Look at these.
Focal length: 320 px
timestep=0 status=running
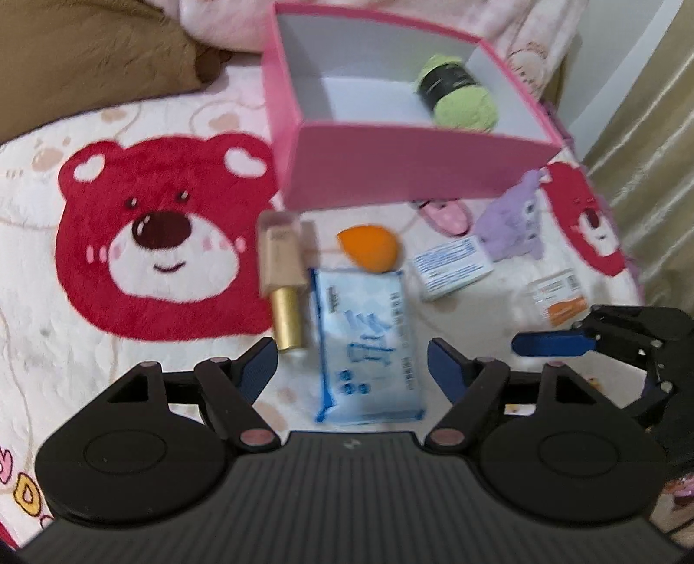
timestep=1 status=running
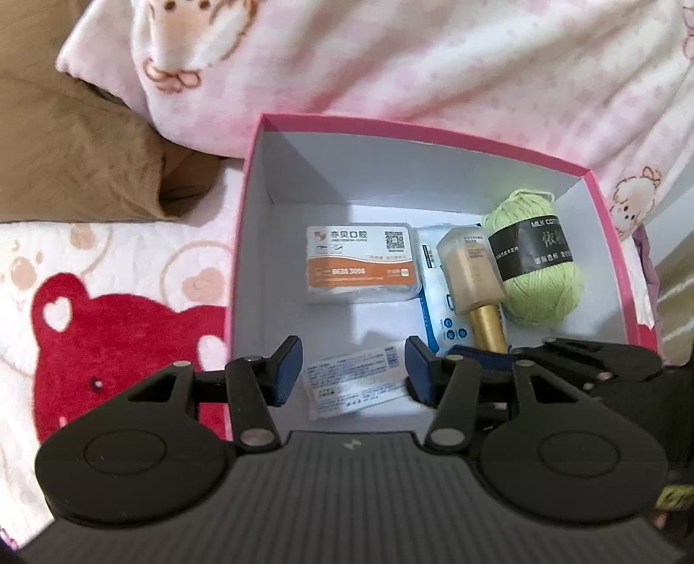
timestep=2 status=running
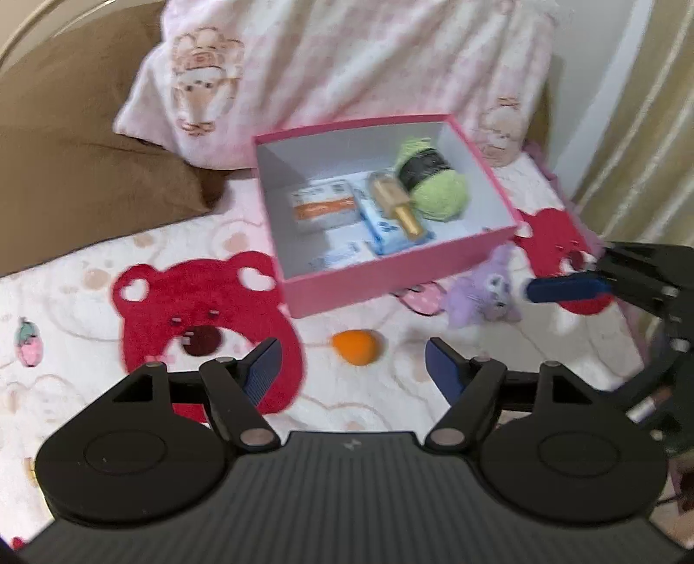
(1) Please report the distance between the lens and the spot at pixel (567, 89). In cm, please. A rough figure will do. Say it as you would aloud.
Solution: Sixty-six centimetres
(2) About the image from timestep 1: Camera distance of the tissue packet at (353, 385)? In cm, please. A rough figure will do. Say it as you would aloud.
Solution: Twenty-two centimetres
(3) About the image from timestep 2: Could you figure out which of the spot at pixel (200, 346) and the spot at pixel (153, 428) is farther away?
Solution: The spot at pixel (200, 346)
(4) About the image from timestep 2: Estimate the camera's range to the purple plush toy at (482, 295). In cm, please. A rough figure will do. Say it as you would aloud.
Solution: Thirty-seven centimetres
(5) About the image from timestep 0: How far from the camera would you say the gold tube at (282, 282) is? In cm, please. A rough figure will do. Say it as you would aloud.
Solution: Twenty-three centimetres
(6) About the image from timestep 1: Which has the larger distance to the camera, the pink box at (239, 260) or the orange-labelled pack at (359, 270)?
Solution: The orange-labelled pack
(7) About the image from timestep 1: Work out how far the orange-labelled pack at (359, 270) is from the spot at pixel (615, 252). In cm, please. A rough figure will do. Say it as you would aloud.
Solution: Twenty-two centimetres
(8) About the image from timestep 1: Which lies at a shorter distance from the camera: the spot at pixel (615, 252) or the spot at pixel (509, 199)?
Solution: The spot at pixel (615, 252)
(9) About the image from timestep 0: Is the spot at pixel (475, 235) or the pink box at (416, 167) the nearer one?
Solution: The pink box at (416, 167)
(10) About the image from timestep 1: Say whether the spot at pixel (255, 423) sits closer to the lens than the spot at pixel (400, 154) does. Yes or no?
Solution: Yes
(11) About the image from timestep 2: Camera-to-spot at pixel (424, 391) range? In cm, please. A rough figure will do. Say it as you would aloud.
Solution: Thirty-five centimetres
